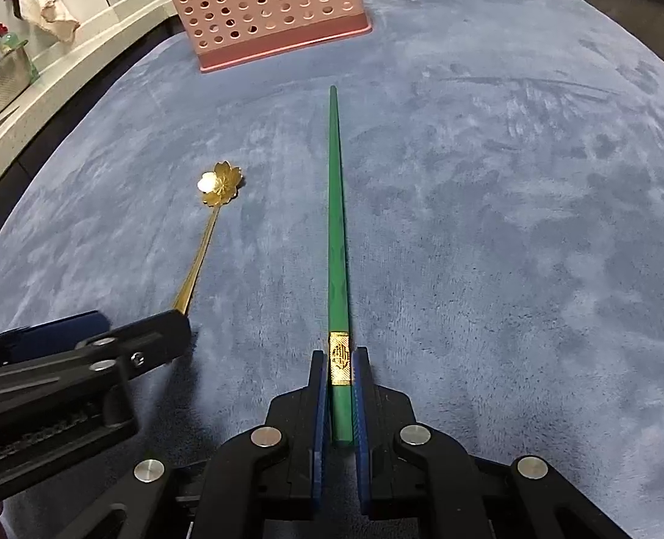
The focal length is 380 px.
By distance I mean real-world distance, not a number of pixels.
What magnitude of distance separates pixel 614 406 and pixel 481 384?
5.2 cm

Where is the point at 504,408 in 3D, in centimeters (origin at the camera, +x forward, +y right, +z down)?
(11.1, 5.7, 4.6)

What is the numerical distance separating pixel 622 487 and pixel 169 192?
0.277 meters

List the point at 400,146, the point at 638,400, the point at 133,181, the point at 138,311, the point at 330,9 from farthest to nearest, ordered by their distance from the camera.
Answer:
the point at 330,9 → the point at 133,181 → the point at 400,146 → the point at 138,311 → the point at 638,400

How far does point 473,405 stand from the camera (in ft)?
0.375

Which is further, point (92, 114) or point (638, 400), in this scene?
point (92, 114)

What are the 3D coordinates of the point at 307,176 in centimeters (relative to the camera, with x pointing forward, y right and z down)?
(20.2, -1.4, -5.1)

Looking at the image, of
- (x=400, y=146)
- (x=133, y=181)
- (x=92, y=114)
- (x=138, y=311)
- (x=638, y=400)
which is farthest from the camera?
(x=92, y=114)

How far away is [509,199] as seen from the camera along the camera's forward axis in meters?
0.160

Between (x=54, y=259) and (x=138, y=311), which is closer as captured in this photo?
(x=138, y=311)

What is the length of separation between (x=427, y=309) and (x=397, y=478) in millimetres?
82

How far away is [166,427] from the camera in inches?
5.31

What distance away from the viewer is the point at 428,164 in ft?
0.610

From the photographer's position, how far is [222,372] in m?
0.145

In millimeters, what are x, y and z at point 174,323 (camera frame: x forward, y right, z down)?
(140, -62, 21)

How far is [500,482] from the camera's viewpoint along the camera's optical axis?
0.205ft

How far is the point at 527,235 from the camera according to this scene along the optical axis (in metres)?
0.147

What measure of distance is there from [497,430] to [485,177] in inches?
4.69

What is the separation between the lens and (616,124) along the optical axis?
17.6 centimetres

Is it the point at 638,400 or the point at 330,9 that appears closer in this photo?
the point at 638,400

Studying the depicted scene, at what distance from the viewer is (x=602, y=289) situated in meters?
0.123

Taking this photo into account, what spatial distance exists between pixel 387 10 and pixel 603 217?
0.352 m

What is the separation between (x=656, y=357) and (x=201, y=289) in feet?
0.654
